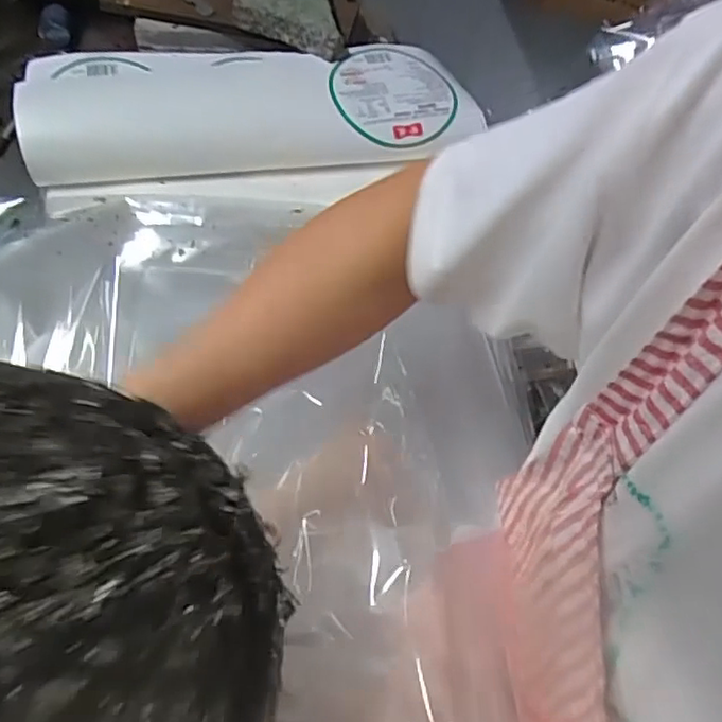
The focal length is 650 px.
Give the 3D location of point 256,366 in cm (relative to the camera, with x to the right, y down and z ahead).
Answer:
(-5.8, 0.1, 35.5)

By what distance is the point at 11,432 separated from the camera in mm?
235

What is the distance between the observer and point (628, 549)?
0.248m

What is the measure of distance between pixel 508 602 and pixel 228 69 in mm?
602

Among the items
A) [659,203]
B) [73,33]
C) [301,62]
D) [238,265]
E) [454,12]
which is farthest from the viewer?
[454,12]

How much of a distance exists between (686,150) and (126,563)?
24.8 cm

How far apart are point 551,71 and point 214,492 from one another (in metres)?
0.946

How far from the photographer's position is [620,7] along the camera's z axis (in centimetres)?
89.4

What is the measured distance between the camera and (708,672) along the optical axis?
0.221 m

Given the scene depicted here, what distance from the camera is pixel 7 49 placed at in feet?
2.489

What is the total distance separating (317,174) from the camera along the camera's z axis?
2.317 feet

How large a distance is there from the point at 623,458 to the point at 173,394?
21.9 cm

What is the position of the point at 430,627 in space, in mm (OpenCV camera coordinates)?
(52, 201, 518)

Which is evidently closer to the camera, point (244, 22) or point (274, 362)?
point (274, 362)

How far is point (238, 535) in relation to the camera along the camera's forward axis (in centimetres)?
25.7

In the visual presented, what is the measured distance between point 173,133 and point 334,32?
0.213 m

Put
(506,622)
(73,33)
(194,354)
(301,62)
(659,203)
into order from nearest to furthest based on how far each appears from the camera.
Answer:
(659,203)
(194,354)
(506,622)
(301,62)
(73,33)

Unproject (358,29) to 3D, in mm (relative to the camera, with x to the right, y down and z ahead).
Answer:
(-4, -460, 853)

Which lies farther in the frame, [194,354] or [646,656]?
[194,354]

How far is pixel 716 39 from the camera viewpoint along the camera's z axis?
0.697ft

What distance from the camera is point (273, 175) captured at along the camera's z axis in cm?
69.3

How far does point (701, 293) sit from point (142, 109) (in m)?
0.602

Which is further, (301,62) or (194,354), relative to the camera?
(301,62)
